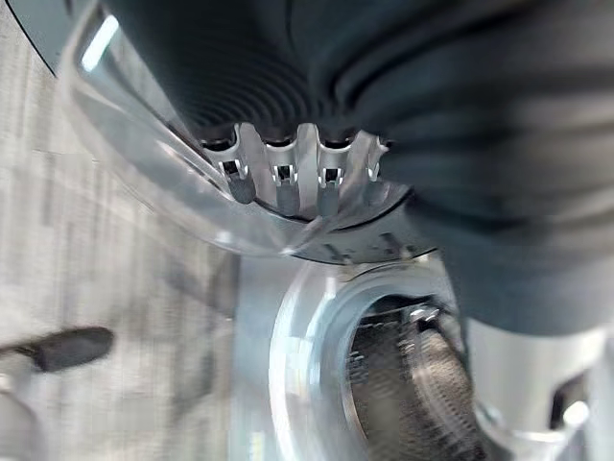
| pixel (169,185) or pixel (414,146) in front | Pixel (414,146). |
| nearer item, pixel (492,341) vs pixel (37,293) | Pixel (492,341). |
| measured depth of pixel (332,297) | 17.7 in. |
| pixel (494,197) distance from lens | 2.0 in. |
